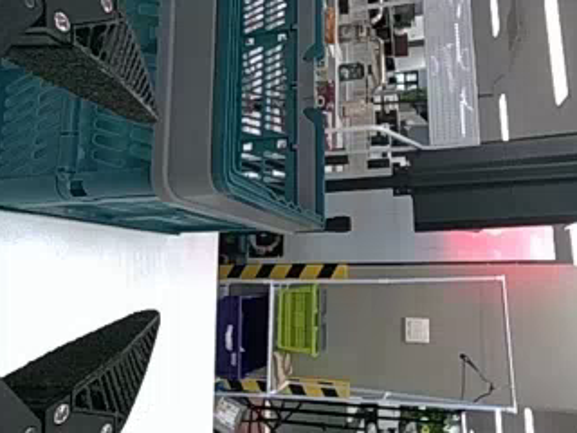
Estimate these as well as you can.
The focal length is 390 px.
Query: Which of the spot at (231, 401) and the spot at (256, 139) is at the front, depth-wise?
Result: the spot at (256, 139)
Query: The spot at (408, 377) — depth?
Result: 203 centimeters
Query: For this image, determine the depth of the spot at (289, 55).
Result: 59 centimeters
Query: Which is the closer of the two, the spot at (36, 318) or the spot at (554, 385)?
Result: the spot at (36, 318)
